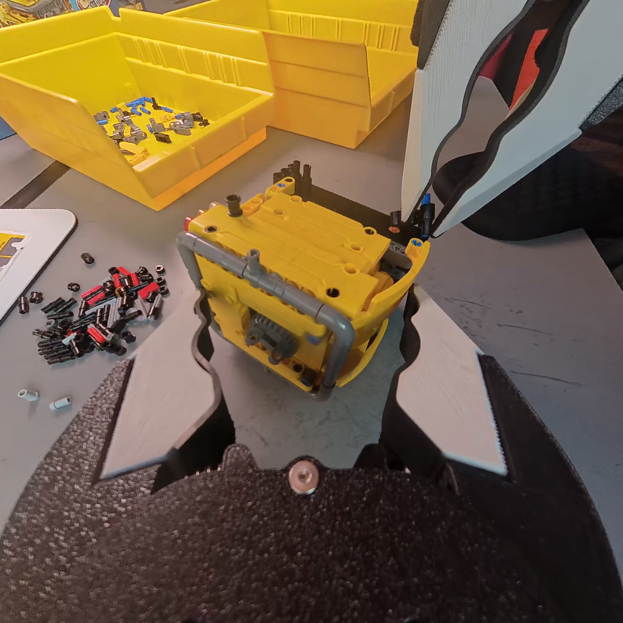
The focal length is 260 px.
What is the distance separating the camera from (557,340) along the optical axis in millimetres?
191

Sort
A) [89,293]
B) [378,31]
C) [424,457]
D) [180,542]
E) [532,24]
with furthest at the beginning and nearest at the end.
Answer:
[378,31], [89,293], [532,24], [424,457], [180,542]

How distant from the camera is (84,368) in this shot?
0.186 meters

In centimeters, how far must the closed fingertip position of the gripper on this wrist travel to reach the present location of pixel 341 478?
11.1

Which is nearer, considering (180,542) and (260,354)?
(180,542)

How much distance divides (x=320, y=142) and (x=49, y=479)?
405mm

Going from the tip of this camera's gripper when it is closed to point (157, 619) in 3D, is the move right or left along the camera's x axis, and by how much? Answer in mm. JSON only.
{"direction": "left", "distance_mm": 22}

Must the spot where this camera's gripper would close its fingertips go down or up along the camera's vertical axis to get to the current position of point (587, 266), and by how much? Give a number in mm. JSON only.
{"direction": "up", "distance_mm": 25}

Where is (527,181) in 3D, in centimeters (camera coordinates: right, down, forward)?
(21.7, -13.1, 26.3)

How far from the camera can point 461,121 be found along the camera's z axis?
109mm

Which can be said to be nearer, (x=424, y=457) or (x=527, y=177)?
(x=424, y=457)

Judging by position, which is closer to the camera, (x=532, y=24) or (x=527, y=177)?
(x=532, y=24)

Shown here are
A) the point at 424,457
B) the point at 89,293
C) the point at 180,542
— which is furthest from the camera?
the point at 89,293

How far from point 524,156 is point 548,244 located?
188 millimetres

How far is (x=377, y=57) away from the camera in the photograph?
40.5 centimetres

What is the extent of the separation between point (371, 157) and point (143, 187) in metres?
0.261

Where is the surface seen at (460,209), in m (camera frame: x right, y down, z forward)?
(0.074, -0.051, 0.130)

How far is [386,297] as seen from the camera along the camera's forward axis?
103mm

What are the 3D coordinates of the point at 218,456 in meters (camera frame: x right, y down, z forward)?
(-0.027, 0.041, 0.074)

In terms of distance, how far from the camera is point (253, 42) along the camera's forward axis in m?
0.287

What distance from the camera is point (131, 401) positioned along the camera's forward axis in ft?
0.233

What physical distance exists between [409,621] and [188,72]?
521 millimetres

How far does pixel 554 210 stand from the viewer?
0.786 ft

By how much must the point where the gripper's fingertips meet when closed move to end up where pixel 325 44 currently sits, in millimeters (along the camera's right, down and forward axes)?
(14, -256, 112)

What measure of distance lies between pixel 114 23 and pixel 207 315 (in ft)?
1.738

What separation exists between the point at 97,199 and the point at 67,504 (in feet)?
1.153

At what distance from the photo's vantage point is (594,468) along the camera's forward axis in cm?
14.8
